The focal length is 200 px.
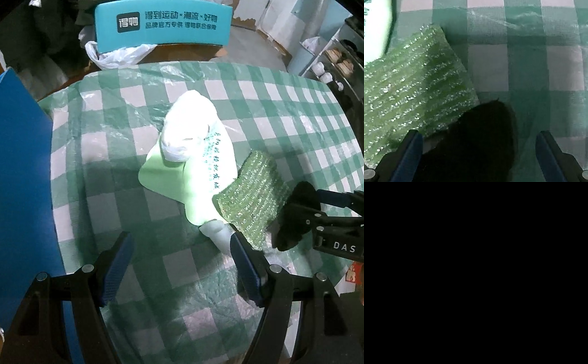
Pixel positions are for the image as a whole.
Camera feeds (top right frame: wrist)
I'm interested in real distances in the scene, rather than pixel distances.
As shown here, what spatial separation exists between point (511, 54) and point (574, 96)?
5.7 centimetres

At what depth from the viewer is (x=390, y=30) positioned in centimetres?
15.8

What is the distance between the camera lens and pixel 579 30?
143mm

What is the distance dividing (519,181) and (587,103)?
0.252 ft

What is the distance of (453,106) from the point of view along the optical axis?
5.52 inches

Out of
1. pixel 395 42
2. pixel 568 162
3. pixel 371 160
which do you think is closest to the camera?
pixel 568 162

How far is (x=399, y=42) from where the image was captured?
0.157 metres

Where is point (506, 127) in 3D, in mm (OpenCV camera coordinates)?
(19, 23, 126)

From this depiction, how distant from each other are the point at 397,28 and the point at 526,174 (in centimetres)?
15.4

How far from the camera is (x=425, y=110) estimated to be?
138mm

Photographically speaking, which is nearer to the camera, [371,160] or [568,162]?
[568,162]

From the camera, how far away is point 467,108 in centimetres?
14.1

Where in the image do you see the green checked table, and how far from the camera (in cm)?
(587, 34), 14.2 cm

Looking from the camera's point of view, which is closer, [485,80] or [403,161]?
[403,161]

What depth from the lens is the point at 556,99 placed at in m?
0.141

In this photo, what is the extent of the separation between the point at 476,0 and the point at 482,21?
0.020 meters

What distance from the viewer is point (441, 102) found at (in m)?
0.139

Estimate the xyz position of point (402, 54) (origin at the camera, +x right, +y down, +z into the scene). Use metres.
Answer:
(-0.055, -0.027, 0.144)
